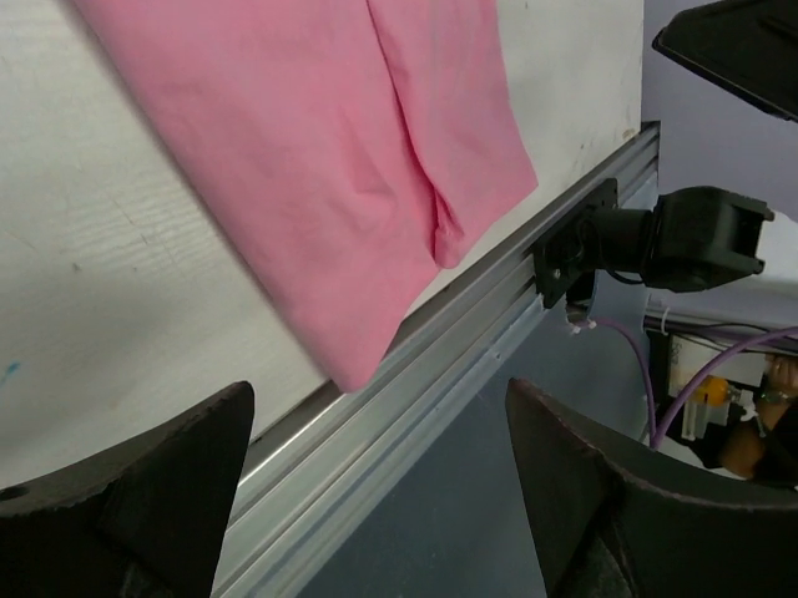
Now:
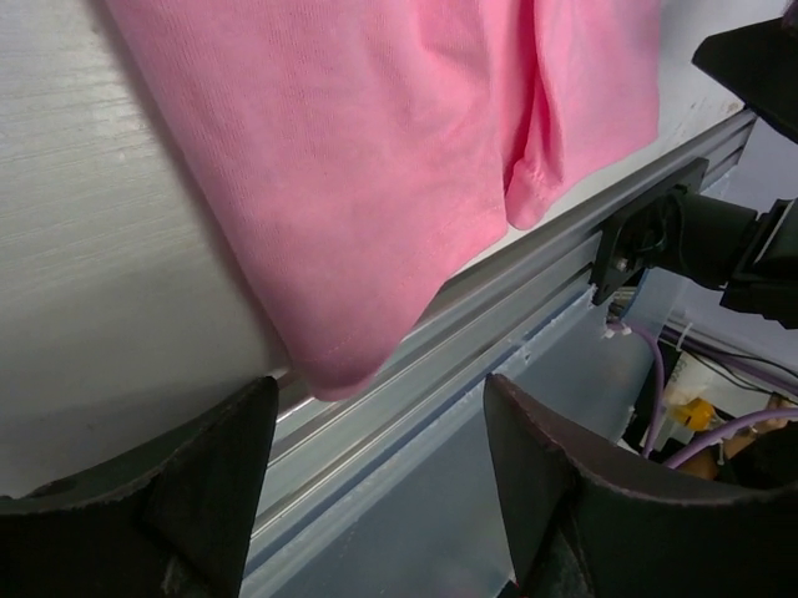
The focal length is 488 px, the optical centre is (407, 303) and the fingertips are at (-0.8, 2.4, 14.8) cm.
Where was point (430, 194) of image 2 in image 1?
[382, 264]
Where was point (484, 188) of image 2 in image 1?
[414, 251]
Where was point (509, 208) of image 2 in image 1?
[437, 258]
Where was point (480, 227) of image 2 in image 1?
[420, 274]
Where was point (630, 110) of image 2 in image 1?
[508, 175]
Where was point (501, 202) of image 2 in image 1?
[429, 256]
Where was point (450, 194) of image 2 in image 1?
[395, 260]
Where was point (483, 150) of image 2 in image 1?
[406, 231]
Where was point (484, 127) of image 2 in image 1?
[402, 220]
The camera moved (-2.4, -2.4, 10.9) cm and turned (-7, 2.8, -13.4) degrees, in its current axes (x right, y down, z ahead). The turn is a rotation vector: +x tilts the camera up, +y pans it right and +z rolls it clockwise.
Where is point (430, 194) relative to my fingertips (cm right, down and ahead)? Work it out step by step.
Match in image 1: (382, 264)
Lens distortion: small
Corrected for the turn = (382, 264) rotated by (7, -2.8, 13.4) degrees = (375, 196)
Shift in x = 375 − 430 = -55 px
Pixels from centre = 375 − 407 = -32 px
Depth = (focal length × move right − pixels from centre × move ahead) ÷ shift = (488 × (-2.4) − (-32) × 10.9) ÷ (-55) = (-1171.2 − (-348.8)) ÷ (-55) = -822.4 ÷ (-55) = 15.0 cm
Right of the camera = (x − centre x) × depth ÷ focal length = (430 − 407) × 15.0 ÷ 488 = 0.7 cm
Down from the camera = (y − centre y) × depth ÷ focal length = (194 − 303) × 15.0 ÷ 488 = -3.4 cm
Offset = (right, down, depth) − fingertips = (0.7, -3.4, 15.0) − (-0.8, 2.4, 14.8) = (1.5, -5.8, 0.2) cm
Between the fingers? no
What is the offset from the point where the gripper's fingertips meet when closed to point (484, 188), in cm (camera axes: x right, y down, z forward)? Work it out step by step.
Match in image 1: (414, 251)
Lens distortion: small
Corrected for the turn = (414, 251) rotated by (7, -2.8, 13.4) degrees = (409, 190)
Shift in x = 409 − 484 = -75 px
Pixels from centre = 409 − 407 = 2 px
Depth = (focal length × move right − pixels from centre × move ahead) ÷ shift = (488 × (-2.4) − 2 × 10.9) ÷ (-75) = (-1171.2 − 21.8) ÷ (-75) = -1193 ÷ (-75) = 15.9 cm
Right of the camera = (x − centre x) × depth ÷ focal length = (484 − 407) × 15.9 ÷ 488 = 2.5 cm
Down from the camera = (y − centre y) × depth ÷ focal length = (188 − 303) × 15.9 ÷ 488 = -3.7 cm
Offset = (right, down, depth) − fingertips = (2.5, -3.7, 15.9) − (-0.8, 2.4, 14.8) = (3.3, -6.1, 1.1) cm
Between the fingers? no
